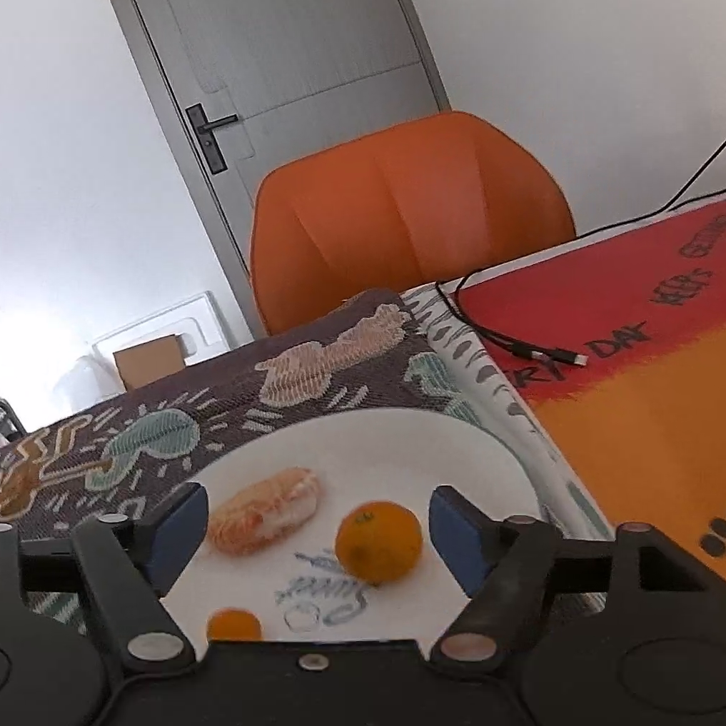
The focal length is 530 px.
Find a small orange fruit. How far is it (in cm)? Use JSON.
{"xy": [380, 534], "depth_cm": 21.7}
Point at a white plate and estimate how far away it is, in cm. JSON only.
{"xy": [392, 453], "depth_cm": 27.5}
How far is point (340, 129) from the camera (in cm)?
157.4
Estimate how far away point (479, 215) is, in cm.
74.4
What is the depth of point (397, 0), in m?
1.41
